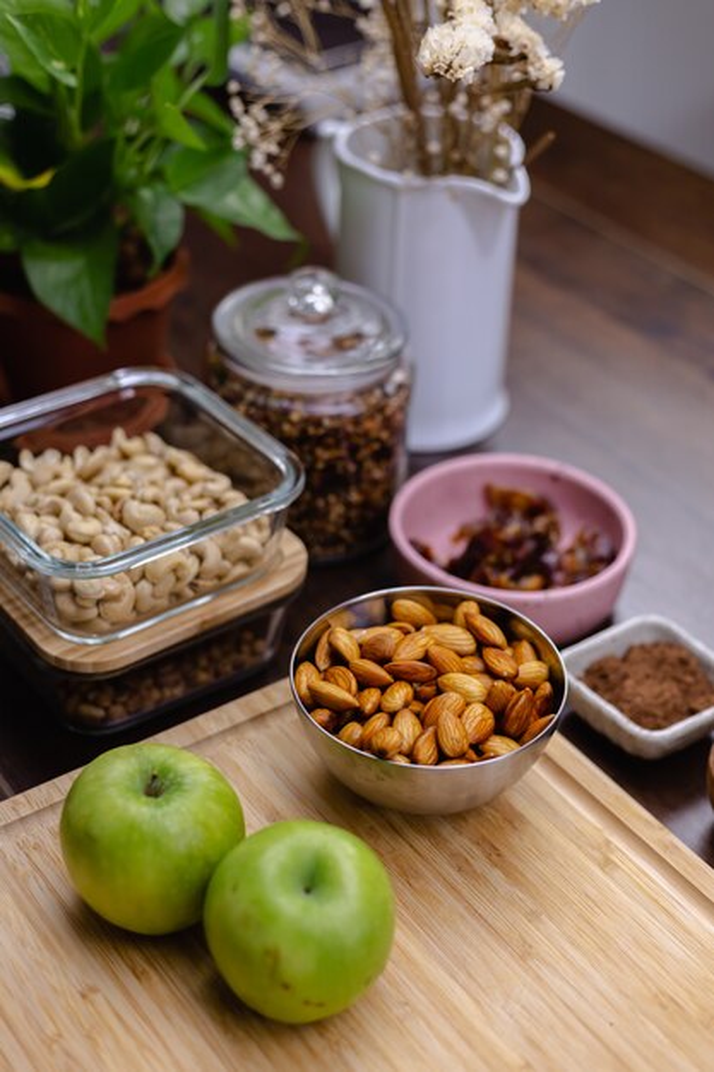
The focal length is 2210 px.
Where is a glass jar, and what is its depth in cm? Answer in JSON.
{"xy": [322, 396], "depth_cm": 114.8}
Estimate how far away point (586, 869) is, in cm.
99.7
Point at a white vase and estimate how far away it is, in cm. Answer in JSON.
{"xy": [432, 273], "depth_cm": 122.6}
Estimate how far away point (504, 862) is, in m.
0.999
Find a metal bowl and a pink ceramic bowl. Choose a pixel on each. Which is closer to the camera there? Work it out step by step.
Metal bowl: pixel (427, 780), depth ≈ 97.0 cm
Pink ceramic bowl: pixel (464, 506), depth ≈ 121.3 cm
Depths: 97.0 < 121.3
Answer: metal bowl
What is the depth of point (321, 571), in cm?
119.0
